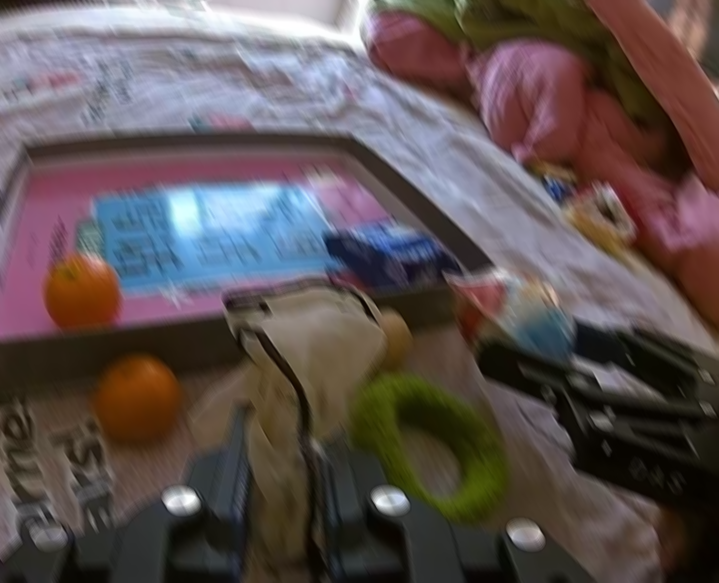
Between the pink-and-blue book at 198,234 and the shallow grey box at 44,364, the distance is 14.4 cm.
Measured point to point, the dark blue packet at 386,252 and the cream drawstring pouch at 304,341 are 16.5 cm apart.
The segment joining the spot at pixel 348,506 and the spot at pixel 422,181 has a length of 41.6 cm.
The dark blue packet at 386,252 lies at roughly 25.7 cm from the camera.
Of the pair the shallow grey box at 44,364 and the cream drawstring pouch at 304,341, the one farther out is the shallow grey box.
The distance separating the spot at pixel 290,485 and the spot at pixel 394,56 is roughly 102.4 cm.
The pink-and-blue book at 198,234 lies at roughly 27.2 cm from the camera.
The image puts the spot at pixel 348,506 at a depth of 7.7 cm.
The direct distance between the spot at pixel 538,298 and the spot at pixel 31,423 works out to 23.7 cm.
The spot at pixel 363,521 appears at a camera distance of 7.5 cm.
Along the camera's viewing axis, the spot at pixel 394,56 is 91.5 cm out.
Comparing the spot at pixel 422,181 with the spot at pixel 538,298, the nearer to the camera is the spot at pixel 538,298.
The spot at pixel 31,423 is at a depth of 14.8 cm.
